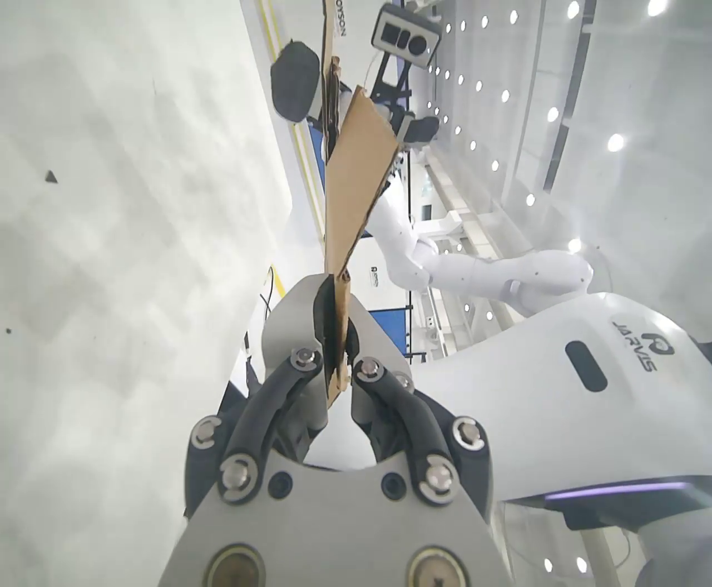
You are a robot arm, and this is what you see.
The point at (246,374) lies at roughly 33.5 in from the camera.
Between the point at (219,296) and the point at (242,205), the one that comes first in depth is the point at (219,296).
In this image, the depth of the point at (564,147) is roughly 153.9 in.
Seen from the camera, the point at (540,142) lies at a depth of 168.9 in.
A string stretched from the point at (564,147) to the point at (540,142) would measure 19.2 in.
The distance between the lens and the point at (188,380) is 10.8 in.
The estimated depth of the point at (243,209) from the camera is 16.5 in.
